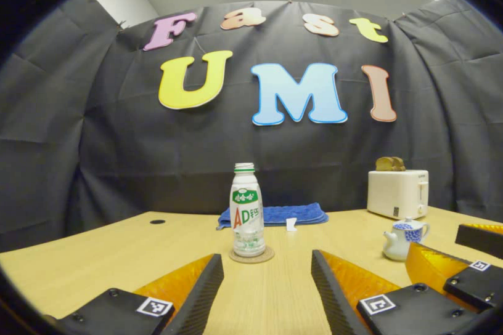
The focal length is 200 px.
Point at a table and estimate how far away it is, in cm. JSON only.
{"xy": [262, 308], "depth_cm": 20.0}
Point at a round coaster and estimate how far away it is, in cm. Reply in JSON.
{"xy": [266, 257], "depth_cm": 36.2}
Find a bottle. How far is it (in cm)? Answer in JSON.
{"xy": [246, 210], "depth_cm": 35.1}
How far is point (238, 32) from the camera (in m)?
0.722
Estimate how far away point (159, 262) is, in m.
0.325
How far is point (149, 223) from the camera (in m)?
0.605
